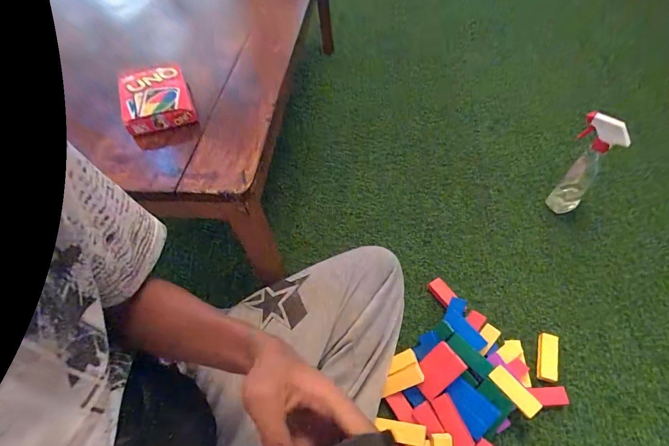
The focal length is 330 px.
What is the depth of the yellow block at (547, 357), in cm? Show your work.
Edge pixels: (547, 333), (547, 382)
True size ≈ 9.2 cm
Apparent size = 382 - 333 = 49 px
Depth = focal length × true size / apparent size = 330 × 9.2 / 49 = 62.0 cm
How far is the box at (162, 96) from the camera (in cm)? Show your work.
Edge pixels: (120, 109), (190, 93)
True size ≈ 10.5 cm
Apparent size = √((190 - 120)² + (109 - 93)²) = 72 px
Depth = focal length × true size / apparent size = 330 × 10.5 / 72 = 48.1 cm
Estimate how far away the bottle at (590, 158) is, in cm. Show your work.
Edge pixels: (608, 114), (560, 215)
True size ≈ 25.0 cm
Apparent size = √((608 - 560)² + (215 - 114)²) = 112 px
Depth = focal length × true size / apparent size = 330 × 25.0 / 112 = 73.7 cm
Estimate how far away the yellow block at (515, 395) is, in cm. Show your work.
Edge pixels: (493, 368), (536, 413)
True size ≈ 10.2 cm
Apparent size = √((536 - 493)² + (413 - 368)²) = 62 px
Depth = focal length × true size / apparent size = 330 × 10.2 / 62 = 54.3 cm
